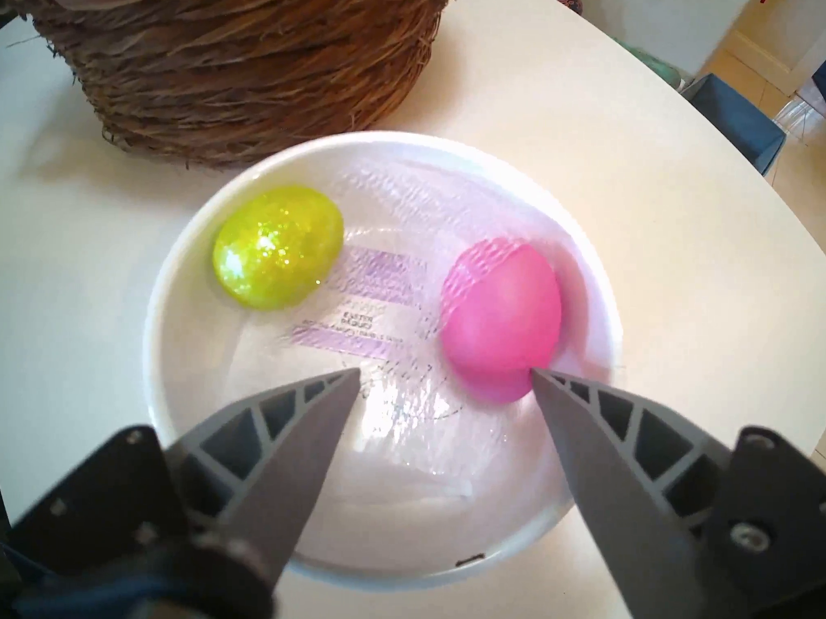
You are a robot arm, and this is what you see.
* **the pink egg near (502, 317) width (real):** 4.1 cm.
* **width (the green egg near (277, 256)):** 4.3 cm.
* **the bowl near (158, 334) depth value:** 9.9 cm.
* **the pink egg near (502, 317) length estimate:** 5.8 cm.
